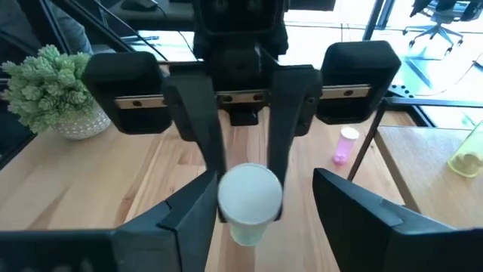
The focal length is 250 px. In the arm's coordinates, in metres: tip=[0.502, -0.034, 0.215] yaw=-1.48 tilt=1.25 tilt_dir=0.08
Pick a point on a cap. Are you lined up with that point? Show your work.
Cap: at (249, 192)
Where the gripper would land if it went straight down: (270, 178)
Error right in the image: about -0.010 m
Error up in the image: about -0.010 m
Image right, in the arm's axes = (cos(yaw), sin(yaw)) = (cos(-1.48), sin(-1.48)) = (0.091, -0.996)
Image up, in the arm's axes = (-sin(yaw), cos(yaw)) = (0.996, 0.091)
Move = error right * image right + error up * image up = -0.010 * (0.091, -0.996) + (-0.010) * (0.996, 0.091) = (-0.011, 0.009) m
Goal = tip + move = (0.502, -0.034) + (-0.011, 0.009) = (0.491, -0.025) m
Distance to move = sqrt((-0.011)^2 + 0.009^2) = 0.014 m
Lined up (within 0.02 m)? 0.014 < 0.02, so yes
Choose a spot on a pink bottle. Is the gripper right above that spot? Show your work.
Pink bottle: at (347, 145)
Where the gripper would land if it went straight down: (270, 178)
Error right in the image: about 0.150 m
Error up in the image: about 0.211 m
Image right, in the arm's axes = (cos(yaw), sin(yaw)) = (cos(-1.48), sin(-1.48)) = (0.091, -0.996)
Image up, in the arm's axes = (-sin(yaw), cos(yaw)) = (0.996, 0.091)
Move = error right * image right + error up * image up = 0.150 * (0.091, -0.996) + 0.211 * (0.996, 0.091) = (0.224, -0.130) m
Goal = tip + move = (0.502, -0.034) + (0.224, -0.130) = (0.726, -0.164) m
Distance to move = sqrt(0.224^2 + (-0.130)^2) = 0.259 m
Lined up (within 0.02 m)? 0.259 >= 0.02, so no
